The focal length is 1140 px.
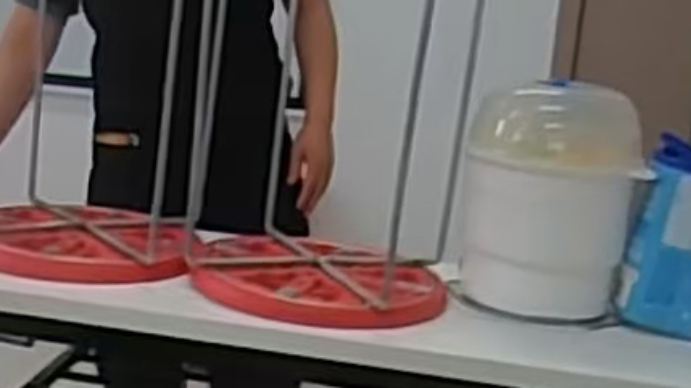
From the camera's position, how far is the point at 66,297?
1.354 m

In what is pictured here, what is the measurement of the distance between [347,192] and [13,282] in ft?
3.876

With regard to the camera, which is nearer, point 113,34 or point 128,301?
point 128,301

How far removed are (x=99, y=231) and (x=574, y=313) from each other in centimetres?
61.3

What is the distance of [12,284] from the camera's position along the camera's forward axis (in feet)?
4.401

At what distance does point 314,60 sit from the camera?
2.052 meters

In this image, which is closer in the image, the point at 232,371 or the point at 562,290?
the point at 562,290

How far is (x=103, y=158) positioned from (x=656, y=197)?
105.6 centimetres

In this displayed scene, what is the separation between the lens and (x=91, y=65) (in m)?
1.965

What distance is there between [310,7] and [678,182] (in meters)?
0.883

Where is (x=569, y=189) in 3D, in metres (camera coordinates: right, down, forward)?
(0.274, -0.006, 1.414)

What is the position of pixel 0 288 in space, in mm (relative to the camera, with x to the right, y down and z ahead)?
(-406, 112, 1332)

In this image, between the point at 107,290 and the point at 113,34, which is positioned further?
the point at 113,34

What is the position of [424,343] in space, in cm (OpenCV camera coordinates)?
(9.1, 17.4, 133.0)

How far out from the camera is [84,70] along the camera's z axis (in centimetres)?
196.6

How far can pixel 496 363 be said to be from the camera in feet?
4.356

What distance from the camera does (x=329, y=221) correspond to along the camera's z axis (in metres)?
2.463

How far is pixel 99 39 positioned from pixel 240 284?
30.67 inches

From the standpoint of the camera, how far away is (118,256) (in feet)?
4.635

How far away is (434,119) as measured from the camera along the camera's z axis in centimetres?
150.2

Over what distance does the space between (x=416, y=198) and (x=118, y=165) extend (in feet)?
2.482
